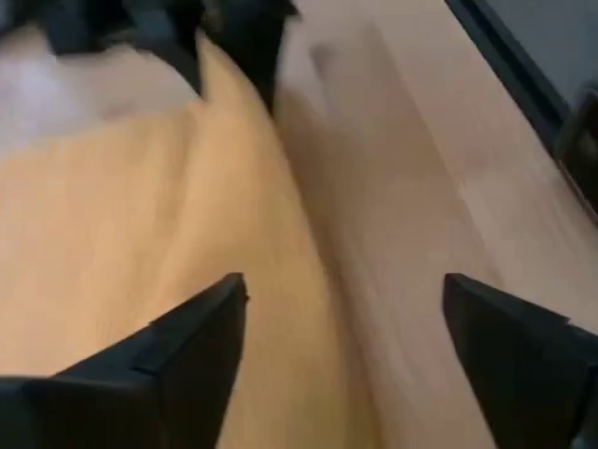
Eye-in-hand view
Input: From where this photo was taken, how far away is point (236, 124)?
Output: 0.199 m.
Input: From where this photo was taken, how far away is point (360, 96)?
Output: 0.246 m.
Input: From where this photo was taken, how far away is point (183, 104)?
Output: 0.300 m.
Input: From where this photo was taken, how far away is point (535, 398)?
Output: 0.070 m.
